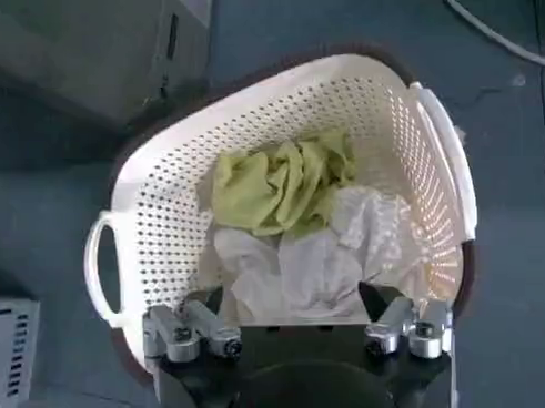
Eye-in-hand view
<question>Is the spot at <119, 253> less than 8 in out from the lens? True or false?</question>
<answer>false</answer>
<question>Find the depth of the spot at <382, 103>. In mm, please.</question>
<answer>361</answer>
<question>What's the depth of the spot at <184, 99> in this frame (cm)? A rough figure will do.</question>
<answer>59</answer>
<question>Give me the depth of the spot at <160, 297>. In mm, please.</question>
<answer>437</answer>
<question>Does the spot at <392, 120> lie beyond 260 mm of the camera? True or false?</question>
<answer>true</answer>
